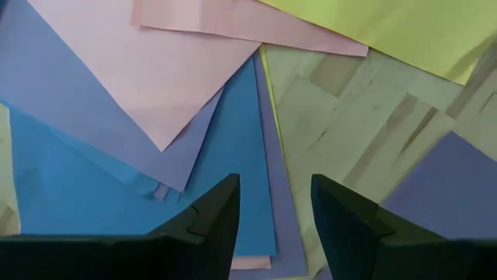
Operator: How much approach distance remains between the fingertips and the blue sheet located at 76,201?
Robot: Roughly 14.8 centimetres ahead of the tips.
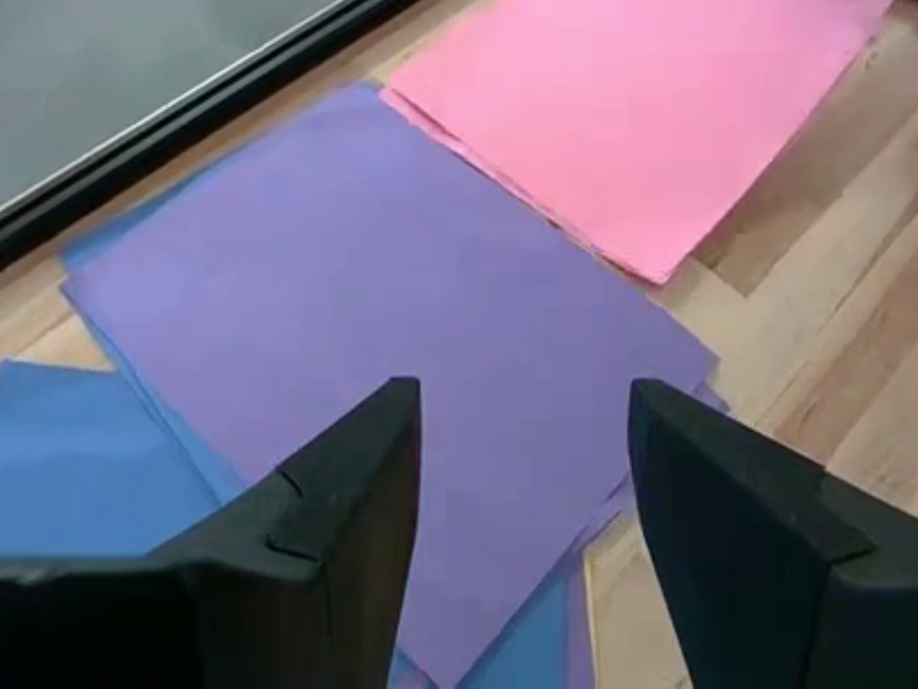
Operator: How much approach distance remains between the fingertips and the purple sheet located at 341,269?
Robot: Roughly 32.0 centimetres ahead of the tips.
